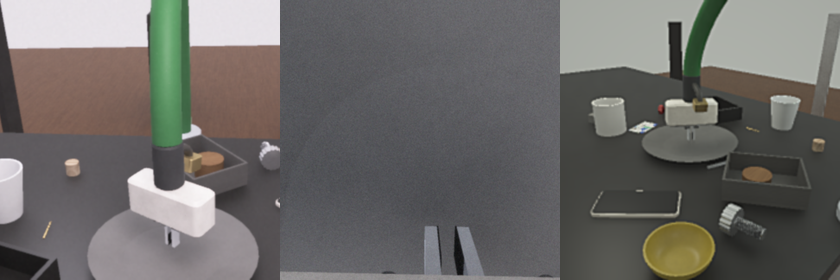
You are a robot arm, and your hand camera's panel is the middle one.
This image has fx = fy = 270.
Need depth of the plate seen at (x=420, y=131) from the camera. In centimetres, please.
about 11.9 centimetres
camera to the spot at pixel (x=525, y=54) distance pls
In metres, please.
about 0.111 metres
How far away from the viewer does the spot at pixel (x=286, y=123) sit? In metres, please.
about 0.115 metres
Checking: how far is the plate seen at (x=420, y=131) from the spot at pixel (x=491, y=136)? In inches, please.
about 1.2 inches
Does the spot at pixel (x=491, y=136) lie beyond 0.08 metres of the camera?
yes
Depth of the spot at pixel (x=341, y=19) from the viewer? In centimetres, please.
about 10.4 centimetres
